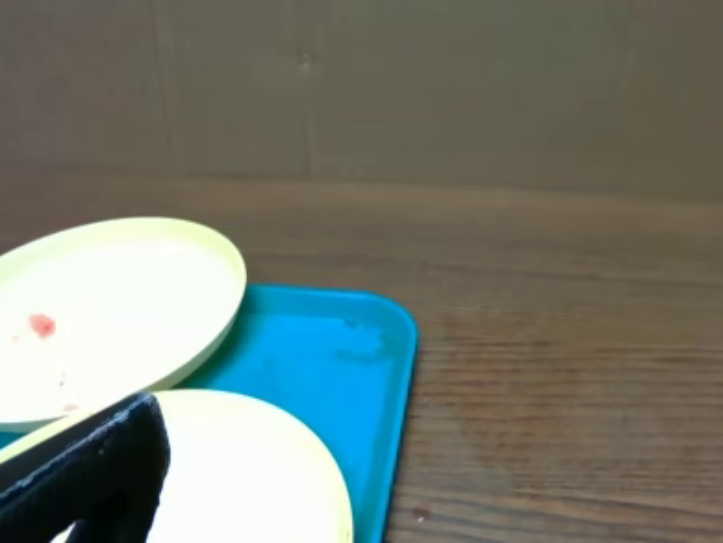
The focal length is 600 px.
[request] to reach the plate at (x=88, y=319) do the jaws go right? Answer in JSON.
[reply] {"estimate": false}
[request] How far into the scene is the plate at (x=88, y=319), counting from the camera in centimetres? Answer in JSON.
[reply] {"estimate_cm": 39.3}
